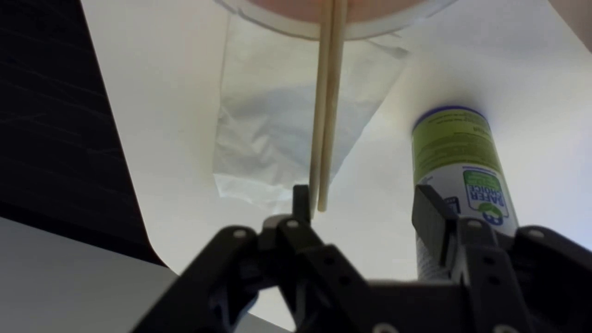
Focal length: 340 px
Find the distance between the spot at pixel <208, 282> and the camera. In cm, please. roughly 9.3 centimetres
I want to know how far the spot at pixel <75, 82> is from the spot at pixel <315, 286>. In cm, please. roughly 159.4 centimetres
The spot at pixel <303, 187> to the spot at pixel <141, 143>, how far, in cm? roughly 21.3 centimetres
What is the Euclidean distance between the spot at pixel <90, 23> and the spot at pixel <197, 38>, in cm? roughly 7.6 centimetres
